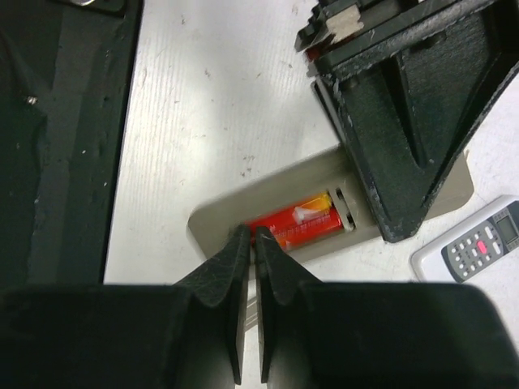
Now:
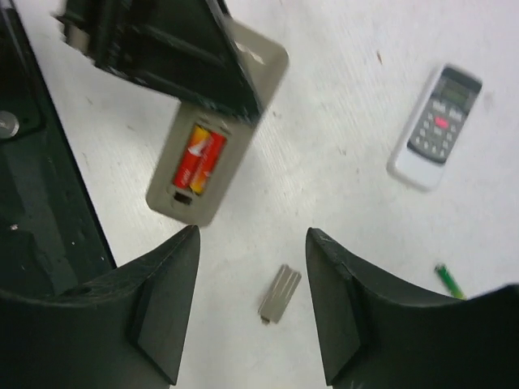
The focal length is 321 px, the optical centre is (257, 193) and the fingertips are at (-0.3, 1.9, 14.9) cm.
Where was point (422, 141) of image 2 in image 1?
[457, 253]
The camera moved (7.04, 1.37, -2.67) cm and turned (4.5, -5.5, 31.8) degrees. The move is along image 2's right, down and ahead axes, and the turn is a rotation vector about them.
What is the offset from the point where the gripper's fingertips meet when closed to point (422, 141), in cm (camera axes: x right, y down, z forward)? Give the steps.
Match in image 1: (457, 253)
Lens distortion: small
With the camera's turn undone = (457, 253) rotated by (-4.5, 5.5, -31.8) degrees = (511, 151)
Disparity in x = 511 − 422 = 89 px
Pixels from centre = 511 − 257 = 254 px
Depth = (focal length × move right − pixels from centre × move ahead) ÷ disparity = (321 × 7.04 − 254 × (-2.67)) ÷ 89 = (2259.84 − (-678.18)) ÷ 89 = 2938.02 ÷ 89 = 33.0 cm
Right of the camera ≈ 17.2 cm
Down from the camera ≈ -5.4 cm
Offset = (right, down, depth) − fingertips = (17.2, -5.4, 33.0) − (-0.3, 1.9, 14.9) = (17.5, -7.3, 18.1) cm
Would closing now pinch that exact spot? no
